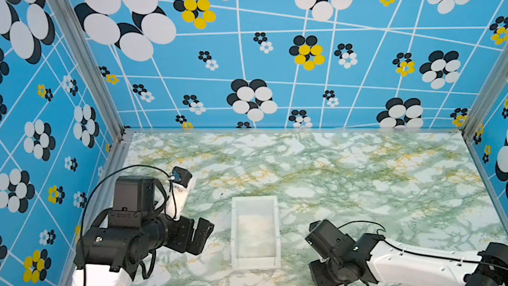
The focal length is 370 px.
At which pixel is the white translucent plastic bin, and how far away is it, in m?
(256, 234), 0.982 m
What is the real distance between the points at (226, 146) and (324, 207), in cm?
37.6
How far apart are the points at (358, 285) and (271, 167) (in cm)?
42.7
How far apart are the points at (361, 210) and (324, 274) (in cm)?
29.1
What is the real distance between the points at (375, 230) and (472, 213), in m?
0.28
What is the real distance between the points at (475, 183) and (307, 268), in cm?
57.7
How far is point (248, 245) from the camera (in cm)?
96.1
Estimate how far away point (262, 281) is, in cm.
90.5
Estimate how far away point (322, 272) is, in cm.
80.6
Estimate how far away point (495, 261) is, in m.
0.51
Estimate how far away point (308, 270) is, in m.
0.92
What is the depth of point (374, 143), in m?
1.20
